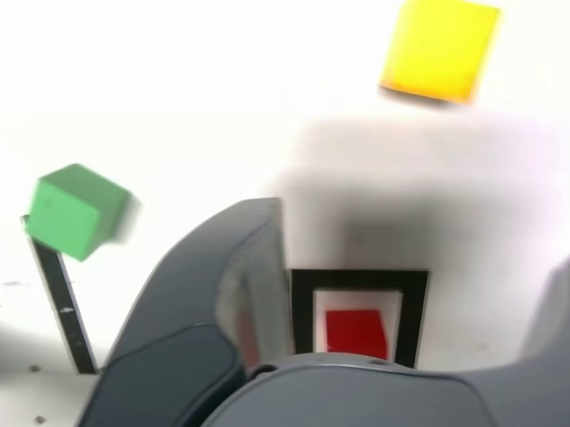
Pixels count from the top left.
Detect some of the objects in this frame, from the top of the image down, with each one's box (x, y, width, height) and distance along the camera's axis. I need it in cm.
- yellow cube: [381, 0, 119, 103], 17.3 cm
- green cube: [26, 164, 104, 97], 22.3 cm
- red cube: [325, 310, 64, 50], 26.4 cm

